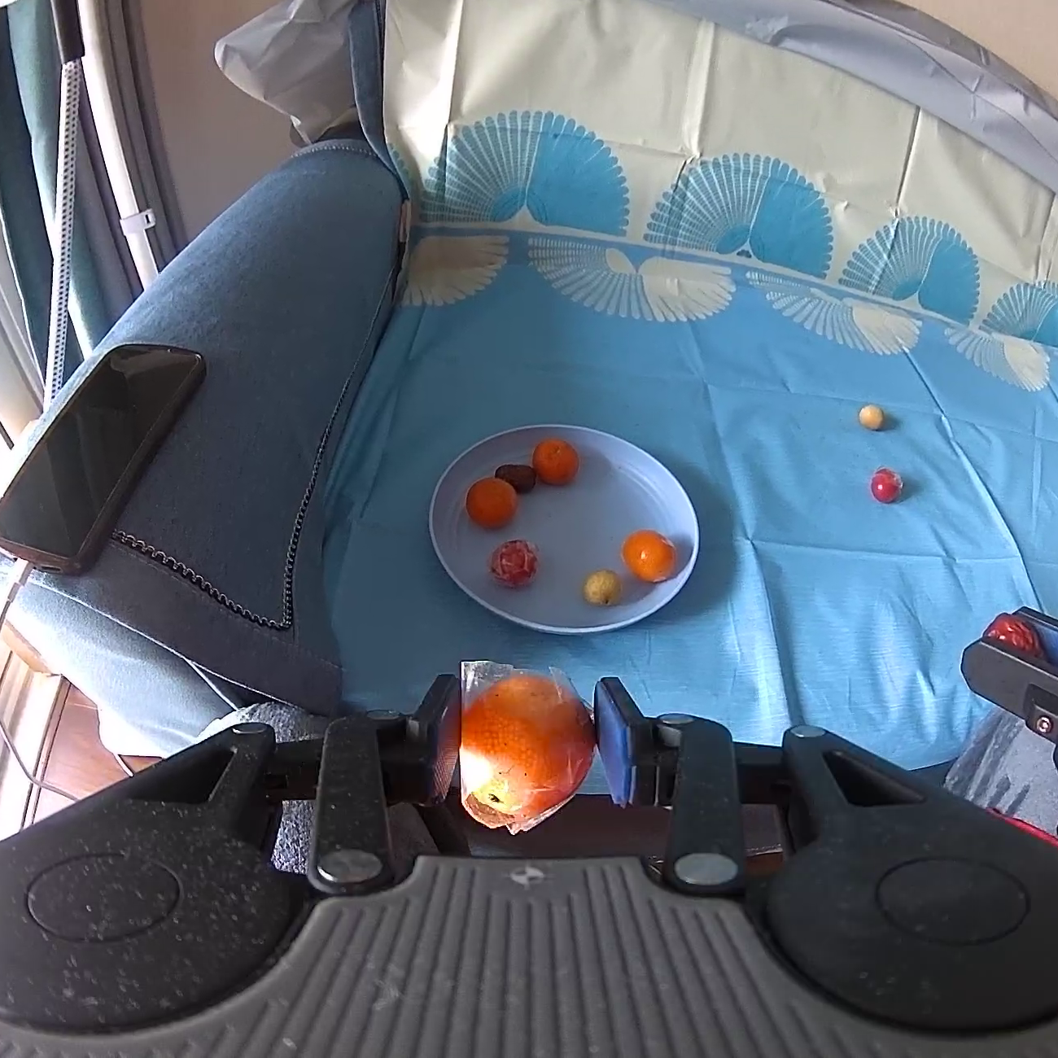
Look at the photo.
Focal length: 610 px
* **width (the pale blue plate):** 0.198m
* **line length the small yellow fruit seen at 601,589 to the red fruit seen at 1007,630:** 0.286m
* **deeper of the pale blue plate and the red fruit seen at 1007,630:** the pale blue plate
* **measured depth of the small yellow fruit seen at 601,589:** 0.409m
